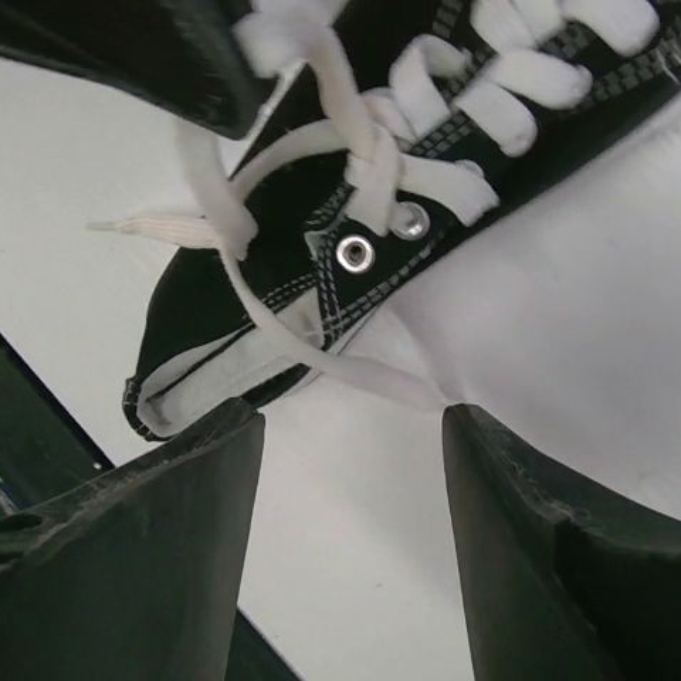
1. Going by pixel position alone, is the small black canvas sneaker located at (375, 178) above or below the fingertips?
Above
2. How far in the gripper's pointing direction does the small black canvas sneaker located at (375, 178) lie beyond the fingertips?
Approximately 4.4 centimeters
